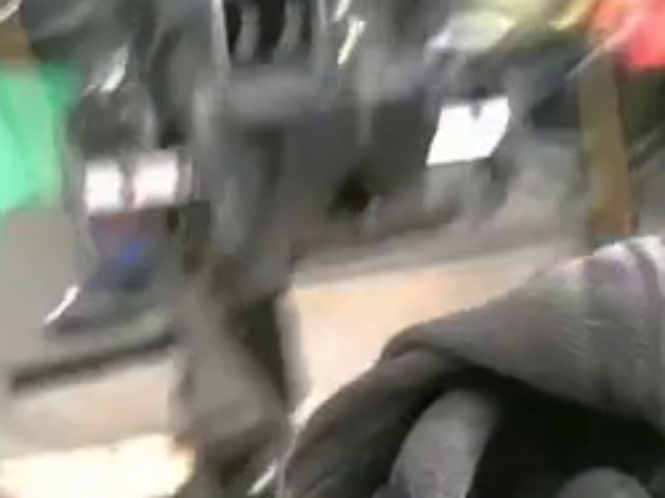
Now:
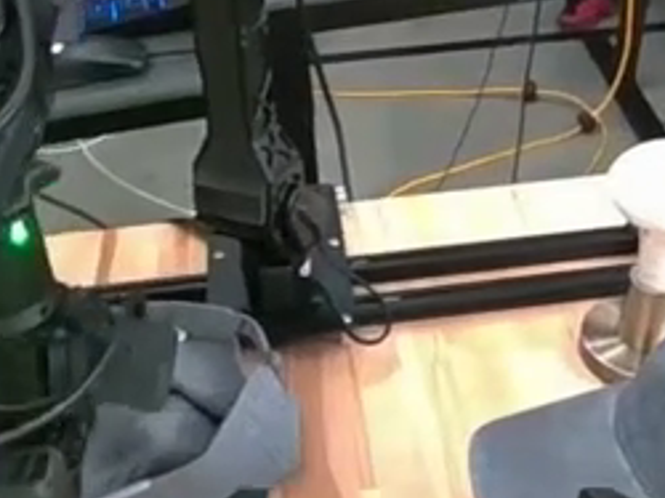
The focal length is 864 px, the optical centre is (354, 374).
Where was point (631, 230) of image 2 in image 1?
hidden
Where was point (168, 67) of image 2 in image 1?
[160, 309]
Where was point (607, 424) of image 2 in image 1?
out of view
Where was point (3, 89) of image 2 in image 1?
moved
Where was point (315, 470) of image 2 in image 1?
out of view
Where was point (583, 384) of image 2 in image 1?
out of view
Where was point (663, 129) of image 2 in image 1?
out of view
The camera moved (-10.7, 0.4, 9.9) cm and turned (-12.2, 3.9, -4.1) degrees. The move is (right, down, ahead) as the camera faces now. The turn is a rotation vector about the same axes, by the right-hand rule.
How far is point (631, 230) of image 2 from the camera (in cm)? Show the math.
In image 1: hidden, so can't triangulate
Estimated depth ≈ 79.5 cm
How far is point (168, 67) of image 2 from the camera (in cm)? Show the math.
In image 1: (160, 309)
Lens distortion: small
Corrected for the turn = (160, 309) rotated by (12.2, -3.9, 4.1) degrees = (100, 98)
Parallax in x = 100 − 168 = -68 px
Pixels from centre = 100 − 354 = -254 px
Depth = (focal length × move right − pixels from centre × move ahead) / parallax = (864 × (-10.7) − (-254) × 9.9) / (-68) = (-9244.8 − (-2514.6)) / (-68) = -6730.2 / (-68) = 99.0 cm
